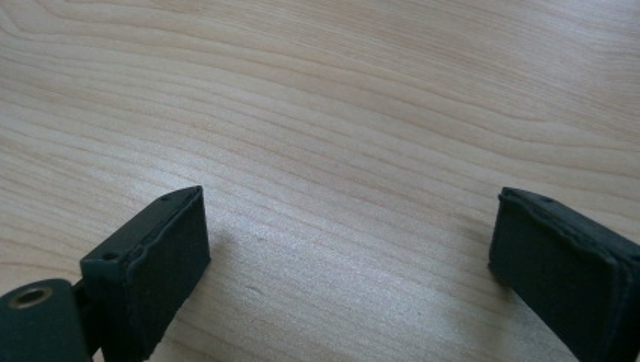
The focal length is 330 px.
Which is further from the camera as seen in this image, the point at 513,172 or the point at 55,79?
the point at 55,79

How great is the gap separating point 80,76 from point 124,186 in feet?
0.196

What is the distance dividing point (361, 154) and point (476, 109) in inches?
1.97

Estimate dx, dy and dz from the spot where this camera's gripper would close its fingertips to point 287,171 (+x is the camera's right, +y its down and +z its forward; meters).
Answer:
(-0.020, -0.010, 0.004)

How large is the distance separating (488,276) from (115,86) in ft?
0.510

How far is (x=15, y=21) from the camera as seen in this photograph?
0.494ft

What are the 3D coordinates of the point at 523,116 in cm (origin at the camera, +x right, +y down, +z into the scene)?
(7.8, -2.4, 12.5)

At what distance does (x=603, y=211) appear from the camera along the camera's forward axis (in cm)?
10.9

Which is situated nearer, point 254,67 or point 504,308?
point 504,308

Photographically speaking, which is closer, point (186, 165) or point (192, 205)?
point (192, 205)

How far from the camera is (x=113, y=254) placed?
0.059 meters

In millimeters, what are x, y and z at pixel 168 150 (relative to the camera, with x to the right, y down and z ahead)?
(-56, -11, 121)

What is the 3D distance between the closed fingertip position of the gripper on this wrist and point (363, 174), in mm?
11

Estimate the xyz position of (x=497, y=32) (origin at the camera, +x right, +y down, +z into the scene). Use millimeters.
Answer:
(79, -66, 145)

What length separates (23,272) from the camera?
102 millimetres

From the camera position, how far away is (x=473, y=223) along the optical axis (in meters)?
0.108

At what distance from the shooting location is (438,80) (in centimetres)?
13.4

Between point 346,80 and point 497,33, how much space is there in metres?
0.073

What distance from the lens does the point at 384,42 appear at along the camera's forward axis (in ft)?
0.469

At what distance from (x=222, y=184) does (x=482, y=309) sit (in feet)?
0.300

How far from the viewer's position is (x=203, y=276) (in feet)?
0.329

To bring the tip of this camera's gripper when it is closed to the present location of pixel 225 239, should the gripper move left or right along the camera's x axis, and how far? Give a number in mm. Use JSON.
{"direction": "left", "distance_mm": 39}

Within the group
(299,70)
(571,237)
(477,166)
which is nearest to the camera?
(571,237)

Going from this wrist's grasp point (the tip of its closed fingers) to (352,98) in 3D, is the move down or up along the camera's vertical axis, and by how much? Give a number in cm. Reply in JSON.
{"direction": "up", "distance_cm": 3.9}

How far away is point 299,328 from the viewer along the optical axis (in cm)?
9.4

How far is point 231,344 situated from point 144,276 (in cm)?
4.4

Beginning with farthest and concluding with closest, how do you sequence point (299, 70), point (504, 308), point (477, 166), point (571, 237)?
point (299, 70), point (477, 166), point (504, 308), point (571, 237)
